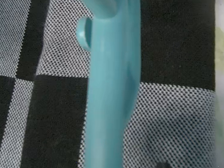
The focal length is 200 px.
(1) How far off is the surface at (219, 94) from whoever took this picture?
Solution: 143 mm
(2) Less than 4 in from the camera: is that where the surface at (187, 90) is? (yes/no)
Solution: no
